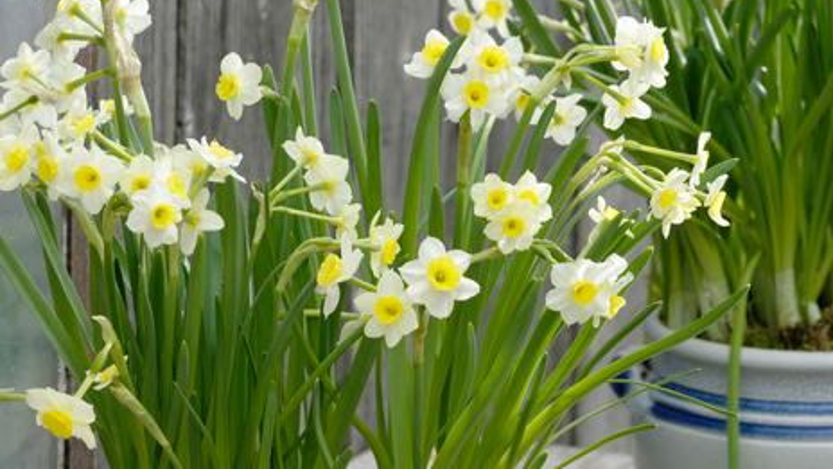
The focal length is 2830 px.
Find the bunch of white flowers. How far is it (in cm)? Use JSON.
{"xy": [525, 90], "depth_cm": 118.4}
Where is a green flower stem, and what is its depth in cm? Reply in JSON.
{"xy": [295, 45], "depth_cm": 114.5}
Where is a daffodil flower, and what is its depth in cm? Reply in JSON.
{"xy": [587, 290], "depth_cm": 110.3}
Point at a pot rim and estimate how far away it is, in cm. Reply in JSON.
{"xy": [806, 358], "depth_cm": 136.8}
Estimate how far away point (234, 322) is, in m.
1.106
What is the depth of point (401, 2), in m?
1.555
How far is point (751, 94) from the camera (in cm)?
135.3
